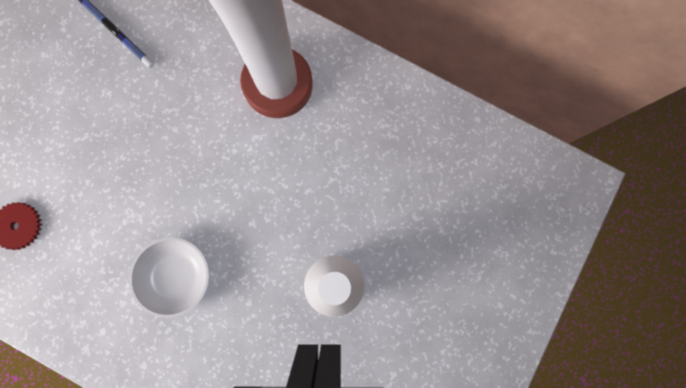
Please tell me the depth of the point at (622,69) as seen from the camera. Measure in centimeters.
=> Around 60.2 cm
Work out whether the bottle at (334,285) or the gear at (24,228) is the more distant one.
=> The gear
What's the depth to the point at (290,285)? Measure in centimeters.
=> Around 54.9 cm
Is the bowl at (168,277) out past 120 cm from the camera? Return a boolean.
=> False
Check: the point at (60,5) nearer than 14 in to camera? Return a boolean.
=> False
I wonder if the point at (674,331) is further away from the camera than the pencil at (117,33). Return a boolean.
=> True
